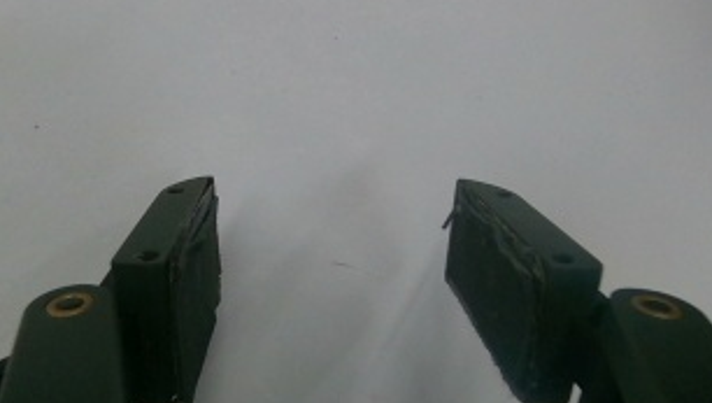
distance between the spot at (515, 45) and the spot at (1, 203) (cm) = 15.1
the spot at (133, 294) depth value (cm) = 6.9
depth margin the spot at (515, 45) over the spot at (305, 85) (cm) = 2.5
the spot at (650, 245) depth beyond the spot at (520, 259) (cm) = 7.0
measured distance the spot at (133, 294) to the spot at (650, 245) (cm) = 14.3
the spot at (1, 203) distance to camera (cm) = 10.8
